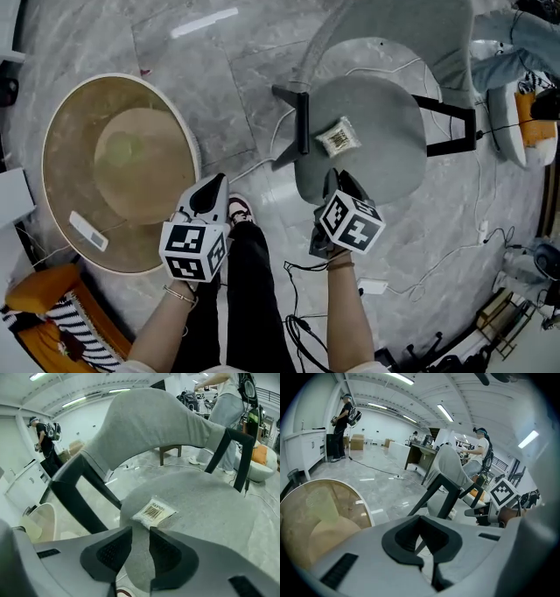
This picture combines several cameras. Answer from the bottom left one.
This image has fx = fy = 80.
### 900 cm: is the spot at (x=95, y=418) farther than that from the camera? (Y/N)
N

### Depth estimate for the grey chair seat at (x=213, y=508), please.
19.4 cm

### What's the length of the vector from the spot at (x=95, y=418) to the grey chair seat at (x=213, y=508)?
649.0 cm

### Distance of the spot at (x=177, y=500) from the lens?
24.3 cm

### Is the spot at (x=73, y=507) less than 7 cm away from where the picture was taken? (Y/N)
N

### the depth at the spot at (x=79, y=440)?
286.0 cm

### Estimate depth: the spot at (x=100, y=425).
449.6 cm

